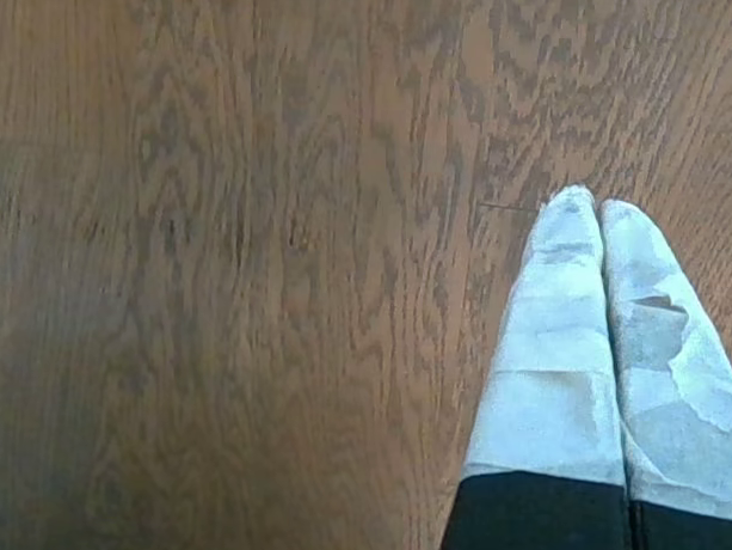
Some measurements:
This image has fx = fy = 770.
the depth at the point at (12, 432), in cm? 64.1 centimeters
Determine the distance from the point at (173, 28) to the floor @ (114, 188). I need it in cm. 12.6 centimeters
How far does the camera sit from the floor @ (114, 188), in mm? 615 millimeters
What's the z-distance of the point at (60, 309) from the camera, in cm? 62.8 centimeters
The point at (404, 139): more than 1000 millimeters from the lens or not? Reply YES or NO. NO
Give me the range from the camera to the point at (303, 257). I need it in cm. 59.0 centimeters
